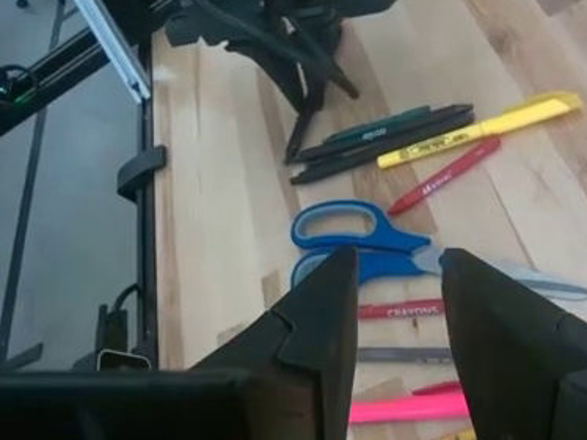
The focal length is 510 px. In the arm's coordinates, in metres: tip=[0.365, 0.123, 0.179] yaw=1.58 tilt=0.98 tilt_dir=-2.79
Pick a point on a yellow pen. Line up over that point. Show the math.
Yellow pen: at (551, 104)
Spot straight below the gripper: (540, 392)
Offset right in the picture ≈ 0.038 m
Offset up in the picture ≈ 0.166 m
Picture right, in the arm's axes = (cos(yaw), sin(yaw)) = (cos(1.58), sin(1.58)) = (-0.009, 1.000)
Picture up, in the arm's axes = (-sin(yaw), cos(yaw)) = (-1.000, -0.009)
Move = offset right × picture right + offset up × picture up = 0.038 × (-0.009, 1.000) + 0.166 × (-1.000, -0.009) = (-0.166, 0.037) m
New position = tip + move = (0.365, 0.123) + (-0.166, 0.037) = (0.199, 0.160) m
Distance to move = √((-0.166)² + 0.037²) = 0.170 m
Lined up before moving (within 0.02 m)? 0.170 ≥ 0.02, so no
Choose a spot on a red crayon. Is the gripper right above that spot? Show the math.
Red crayon: at (462, 165)
Spot straight below the gripper: (540, 392)
Offset right in the picture ≈ -0.025 m
Offset up in the picture ≈ 0.141 m
Picture right, in the arm's axes = (cos(yaw), sin(yaw)) = (cos(1.58), sin(1.58)) = (-0.009, 1.000)
Picture up, in the arm's axes = (-sin(yaw), cos(yaw)) = (-1.000, -0.009)
Move = offset right × picture right + offset up × picture up = -0.025 × (-0.009, 1.000) + 0.141 × (-1.000, -0.009) = (-0.141, -0.026) m
New position = tip + move = (0.365, 0.123) + (-0.141, -0.026) = (0.224, 0.097) m
Distance to move = √((-0.141)² + (-0.026)²) = 0.143 m
Lined up (within 0.02 m)? 0.143 ≥ 0.02, so no
